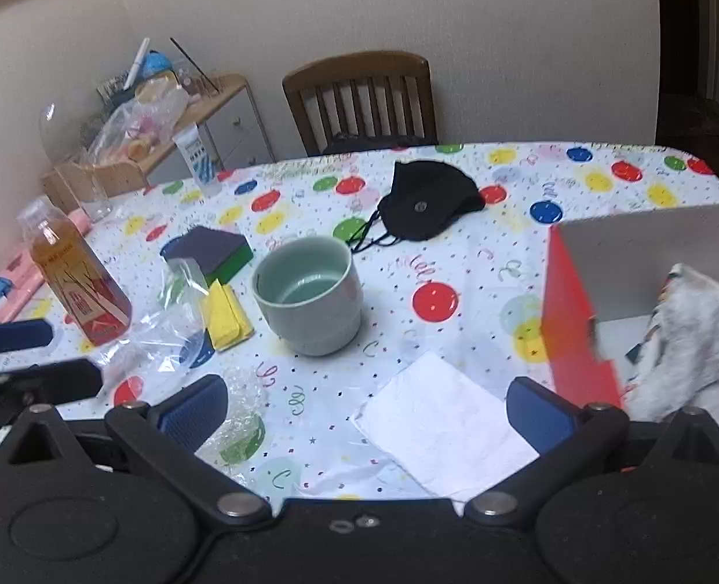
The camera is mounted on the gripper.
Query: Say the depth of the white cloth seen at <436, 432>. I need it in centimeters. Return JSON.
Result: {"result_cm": 28.9}
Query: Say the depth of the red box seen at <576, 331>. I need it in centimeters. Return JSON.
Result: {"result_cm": 22.7}
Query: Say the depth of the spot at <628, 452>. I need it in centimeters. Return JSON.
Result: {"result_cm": 7.1}
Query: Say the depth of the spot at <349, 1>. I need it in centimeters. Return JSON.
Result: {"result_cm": 100.0}
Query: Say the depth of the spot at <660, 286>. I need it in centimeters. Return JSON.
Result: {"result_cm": 28.6}
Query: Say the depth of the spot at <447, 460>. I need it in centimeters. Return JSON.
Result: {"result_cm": 27.2}
